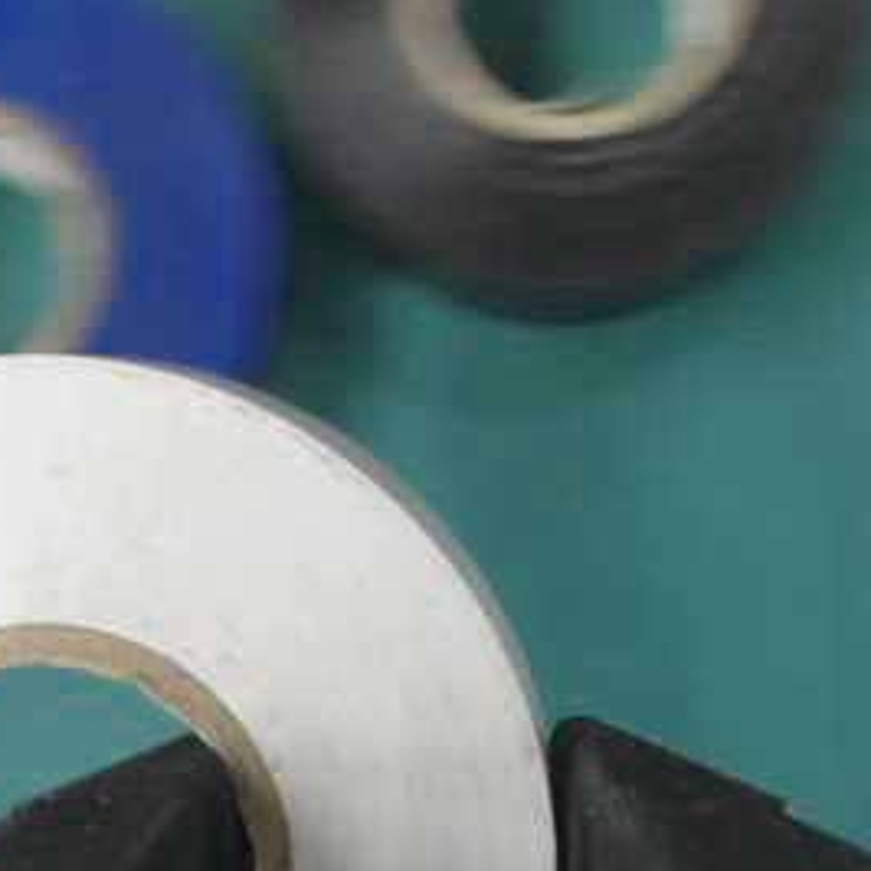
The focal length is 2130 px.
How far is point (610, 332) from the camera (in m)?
0.25
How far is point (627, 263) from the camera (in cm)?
23.5
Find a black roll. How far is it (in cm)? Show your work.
Pixel: (551, 211)
Opposite edges: (286, 99), (839, 99)
Apparent span = 839 − 286 = 553 px
True span ≈ 6.1 cm
Depth = focal length × true span / apparent span = 2130 × 6.1 / 553 = 23.5 cm
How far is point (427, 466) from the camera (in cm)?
25.3
